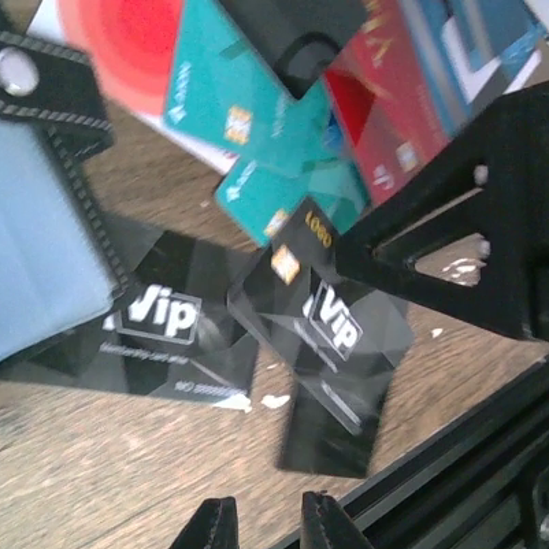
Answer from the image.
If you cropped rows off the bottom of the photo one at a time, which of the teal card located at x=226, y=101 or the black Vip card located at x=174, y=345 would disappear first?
The black Vip card.
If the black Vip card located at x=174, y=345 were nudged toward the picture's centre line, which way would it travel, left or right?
Right.
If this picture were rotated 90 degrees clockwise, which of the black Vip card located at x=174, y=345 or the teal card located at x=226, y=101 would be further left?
The black Vip card.
